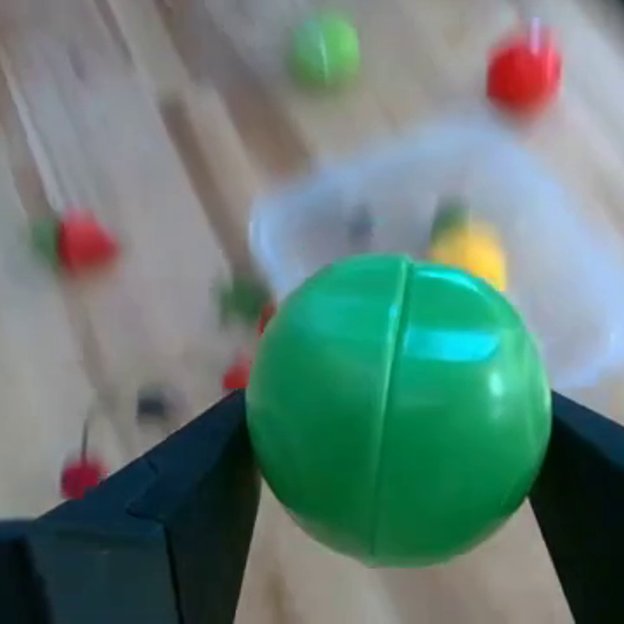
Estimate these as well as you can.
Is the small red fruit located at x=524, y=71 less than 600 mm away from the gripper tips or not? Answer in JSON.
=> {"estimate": true}
